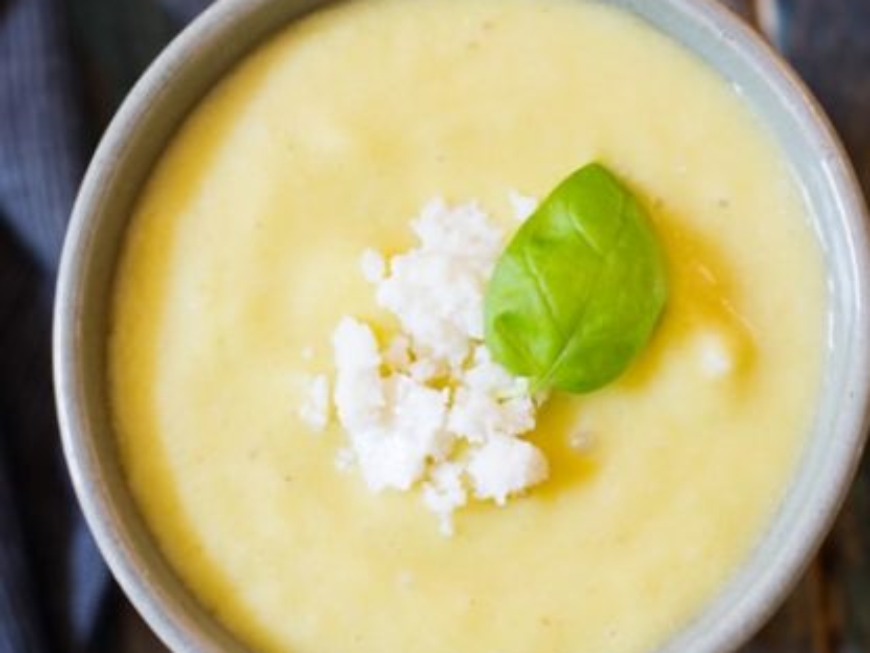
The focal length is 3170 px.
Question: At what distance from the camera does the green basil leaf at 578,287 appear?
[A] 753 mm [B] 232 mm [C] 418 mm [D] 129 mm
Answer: C

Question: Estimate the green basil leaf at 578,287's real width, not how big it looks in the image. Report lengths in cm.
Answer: 2.3 cm

